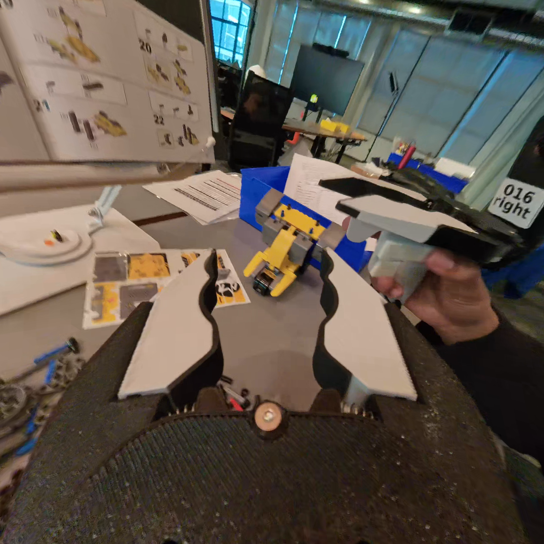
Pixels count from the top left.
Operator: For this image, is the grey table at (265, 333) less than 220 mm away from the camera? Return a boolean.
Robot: false
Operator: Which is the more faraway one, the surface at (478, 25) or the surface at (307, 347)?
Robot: the surface at (478, 25)
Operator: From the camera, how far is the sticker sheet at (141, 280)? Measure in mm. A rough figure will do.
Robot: 305 mm
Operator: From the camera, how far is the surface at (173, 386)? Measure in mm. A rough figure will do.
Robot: 62 mm
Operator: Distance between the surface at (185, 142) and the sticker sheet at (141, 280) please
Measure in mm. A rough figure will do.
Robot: 184 mm
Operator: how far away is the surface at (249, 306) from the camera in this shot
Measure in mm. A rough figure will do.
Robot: 327 mm
